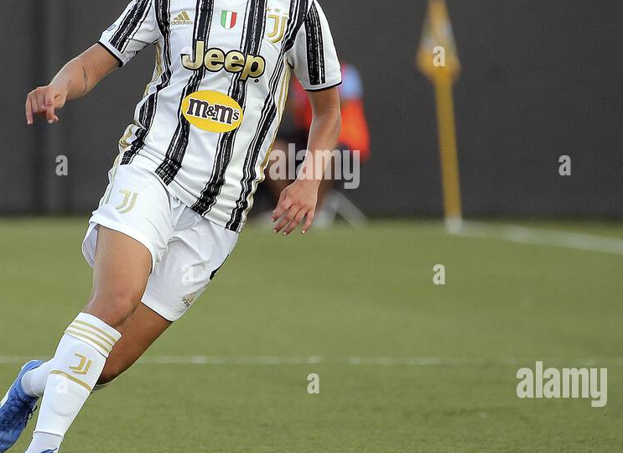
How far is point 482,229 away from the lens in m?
17.6

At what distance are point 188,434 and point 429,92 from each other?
40.2 ft

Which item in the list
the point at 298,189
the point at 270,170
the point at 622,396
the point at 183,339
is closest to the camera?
the point at 298,189

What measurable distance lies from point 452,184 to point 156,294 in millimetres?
13127

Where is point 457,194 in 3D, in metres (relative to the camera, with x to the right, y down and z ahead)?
(1.72, -0.38, 18.76)

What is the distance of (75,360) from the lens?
5.50 m

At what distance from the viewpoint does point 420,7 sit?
1879cm

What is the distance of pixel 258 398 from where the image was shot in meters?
7.82

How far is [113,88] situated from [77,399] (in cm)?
1331

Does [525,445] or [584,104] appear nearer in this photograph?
[525,445]

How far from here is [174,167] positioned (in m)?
5.73

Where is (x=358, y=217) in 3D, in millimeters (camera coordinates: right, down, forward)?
(545, -102, 18515)

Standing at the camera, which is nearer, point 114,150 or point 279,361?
point 279,361

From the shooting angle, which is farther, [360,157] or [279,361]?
[360,157]

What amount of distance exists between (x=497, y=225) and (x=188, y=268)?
12.7 metres

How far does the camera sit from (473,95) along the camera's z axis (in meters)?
18.7

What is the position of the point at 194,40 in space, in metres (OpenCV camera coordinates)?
(-0.42, -0.66, 5.70)

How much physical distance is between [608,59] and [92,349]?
14.0 m

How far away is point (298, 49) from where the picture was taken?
587cm

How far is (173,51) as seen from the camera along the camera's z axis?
18.8ft

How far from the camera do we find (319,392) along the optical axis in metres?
8.00

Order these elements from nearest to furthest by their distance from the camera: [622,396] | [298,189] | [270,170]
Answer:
[298,189], [622,396], [270,170]

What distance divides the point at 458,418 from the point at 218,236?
199cm
